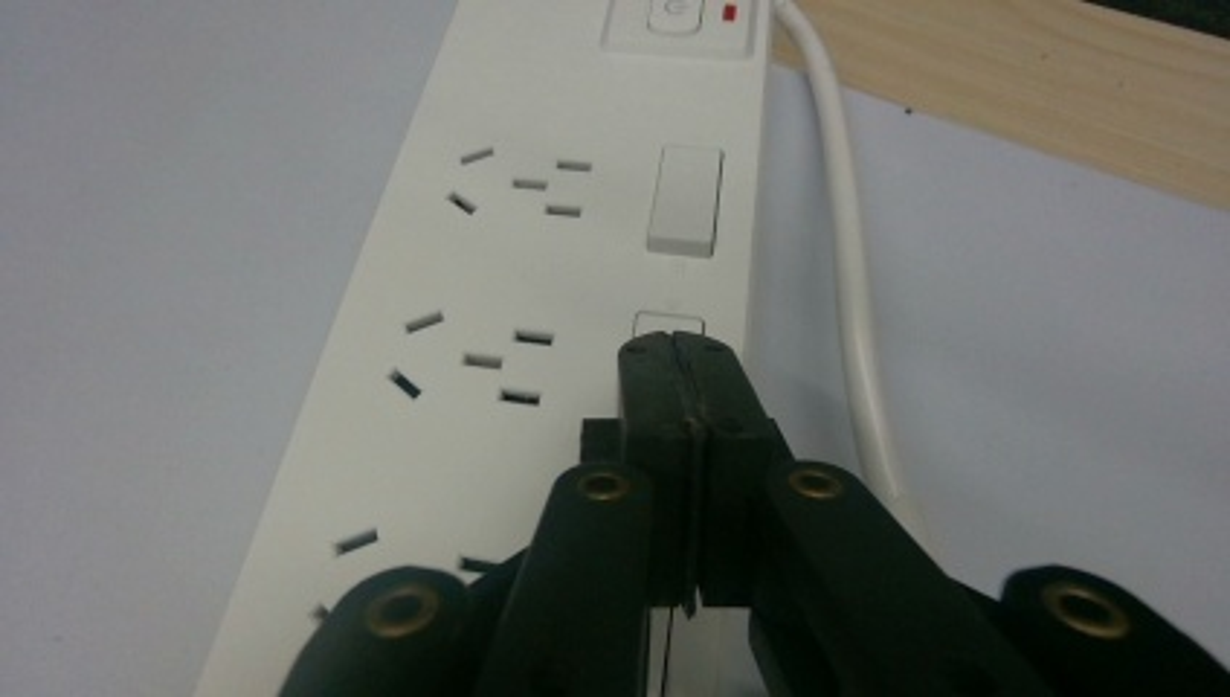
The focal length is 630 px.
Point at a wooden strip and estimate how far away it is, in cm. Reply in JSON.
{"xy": [1095, 82], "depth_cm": 18.9}
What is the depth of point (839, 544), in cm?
6.3
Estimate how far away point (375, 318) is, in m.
0.13
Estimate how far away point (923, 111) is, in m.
0.19
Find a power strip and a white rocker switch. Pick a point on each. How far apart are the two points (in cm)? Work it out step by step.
Power strip: at (558, 242), depth ≈ 13.4 cm
White rocker switch: at (688, 169), depth ≈ 14.0 cm
Difference in the image plane ≈ 3.3 cm
Depth difference = 14.0 - 13.4 = 0.6 cm
Straight-line distance = √(difference in the image plane² + depth difference²) = √(3.3² + 0.6²) = 3.4 cm
